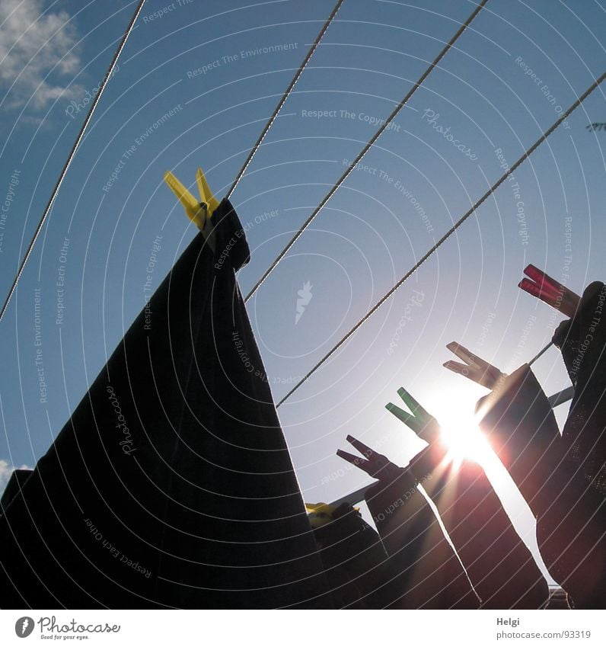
> How far away from the viewer does the red clothespin near (371, 462) sit? Report lengths in centimeters.
Roughly 71.1 cm
> Farther one, pixel (295, 540) or the yellow clothespin near (195, 205)?
The yellow clothespin near (195, 205)
> What's the distance to pixel (605, 434) from the camera position? Report lengths in centimeters.
Roughly 54.1 cm
